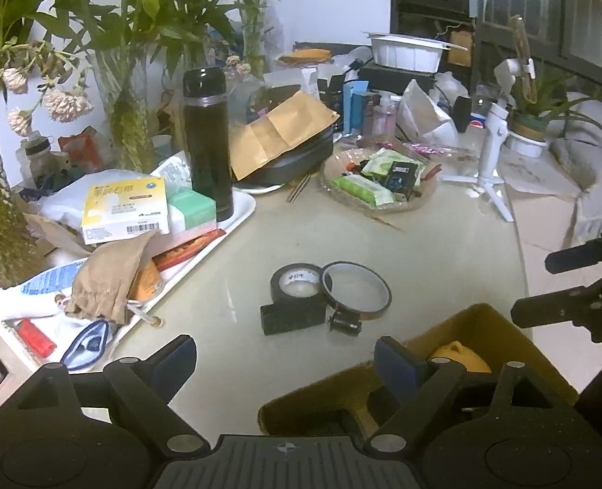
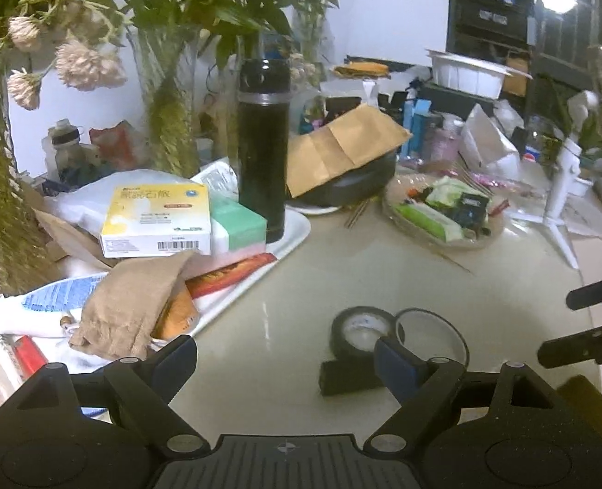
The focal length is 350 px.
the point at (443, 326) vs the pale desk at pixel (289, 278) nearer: the point at (443, 326)
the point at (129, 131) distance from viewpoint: 27.3 in
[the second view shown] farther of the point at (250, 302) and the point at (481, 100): the point at (481, 100)
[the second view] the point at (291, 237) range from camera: 18.8 in
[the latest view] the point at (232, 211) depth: 16.6 in
